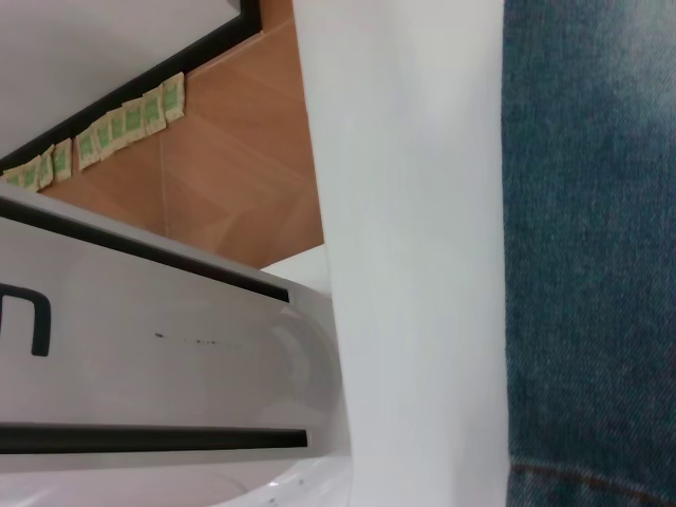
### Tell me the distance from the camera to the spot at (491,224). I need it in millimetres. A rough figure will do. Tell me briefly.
Roughly 240 millimeters from the viewpoint.

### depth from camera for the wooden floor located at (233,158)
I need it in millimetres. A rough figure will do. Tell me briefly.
Looks like 1304 millimeters.

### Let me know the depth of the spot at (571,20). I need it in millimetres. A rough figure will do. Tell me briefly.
Depth: 247 millimeters.

